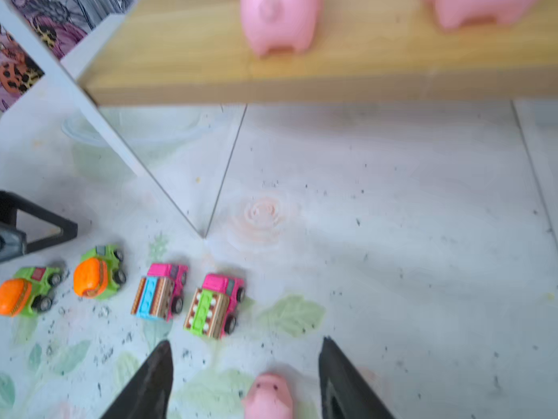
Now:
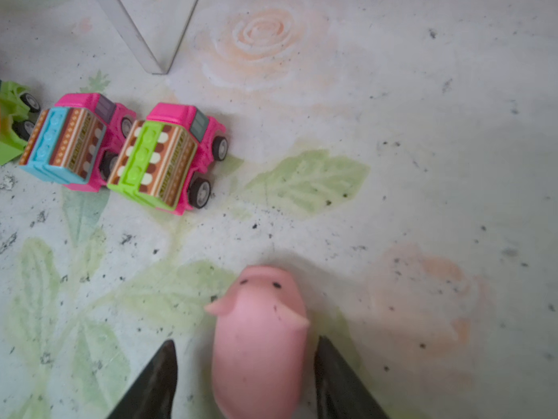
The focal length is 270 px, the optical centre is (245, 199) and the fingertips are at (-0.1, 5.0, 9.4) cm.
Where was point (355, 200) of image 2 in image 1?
[318, 329]
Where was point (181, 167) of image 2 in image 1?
[222, 315]
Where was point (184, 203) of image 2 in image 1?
[222, 333]
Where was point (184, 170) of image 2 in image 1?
[223, 316]
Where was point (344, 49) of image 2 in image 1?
[310, 228]
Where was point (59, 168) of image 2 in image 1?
[155, 317]
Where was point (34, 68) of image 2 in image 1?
[116, 226]
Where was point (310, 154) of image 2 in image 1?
[293, 298]
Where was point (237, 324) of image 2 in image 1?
[255, 412]
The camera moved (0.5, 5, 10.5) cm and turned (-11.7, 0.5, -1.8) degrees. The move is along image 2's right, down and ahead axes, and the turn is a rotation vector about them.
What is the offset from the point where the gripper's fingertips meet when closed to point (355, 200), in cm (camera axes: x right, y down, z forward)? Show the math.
In image 1: (318, 329)
Lens distortion: small, but non-square pixels can throw off triangulation
Depth ≈ 11.4 cm
Right of the camera = (x - centre x) * depth / focal length = (355 - 245) * 11.4 / 270 = 4.6 cm
Down from the camera = (y - centre y) * depth / focal length = (200 - 199) * 11.4 / 270 = 0.0 cm
From the fingertips = (right, down, depth) - fingertips = (4.6, 0.0, 11.4) - (-0.1, 5.0, 9.4) = (4.7, -5.0, 2.0) cm
Is that point where the fingertips would close? no
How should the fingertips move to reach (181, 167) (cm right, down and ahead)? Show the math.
In image 1: (222, 315)
Lens distortion: small, but non-square pixels can throw off triangulation
Depth ≈ 10.8 cm
Right of the camera = (x - centre x) * depth / focal length = (181 - 245) * 10.8 / 270 = -2.6 cm
Down from the camera = (y - centre y) * depth / focal length = (167 - 199) * 10.8 / 270 = -1.3 cm
From the fingertips = (right, down, depth) - fingertips = (-2.6, -1.3, 10.8) - (-0.1, 5.0, 9.4) = (-2.5, -6.3, 1.4) cm
Is that point where the fingertips would close? no
